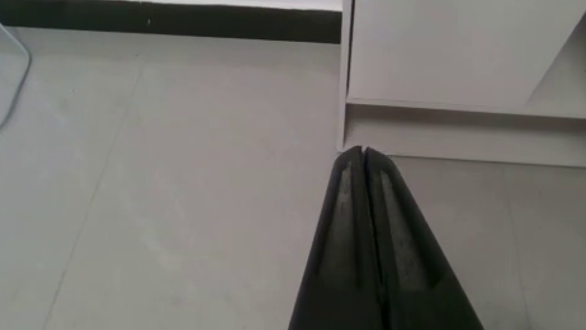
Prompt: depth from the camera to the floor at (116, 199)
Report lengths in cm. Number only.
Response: 71.1

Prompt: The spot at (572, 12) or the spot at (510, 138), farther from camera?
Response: spot at (510, 138)

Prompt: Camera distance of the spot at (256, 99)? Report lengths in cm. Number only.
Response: 80.8

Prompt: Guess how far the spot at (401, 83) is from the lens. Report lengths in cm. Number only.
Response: 56.7

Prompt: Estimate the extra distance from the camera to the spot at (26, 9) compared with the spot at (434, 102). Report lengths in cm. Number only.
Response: 29.2

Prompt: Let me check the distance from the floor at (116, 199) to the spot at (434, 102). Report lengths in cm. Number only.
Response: 53.4

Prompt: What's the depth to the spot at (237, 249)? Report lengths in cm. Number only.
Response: 65.7

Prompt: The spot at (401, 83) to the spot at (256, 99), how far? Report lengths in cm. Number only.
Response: 32.5

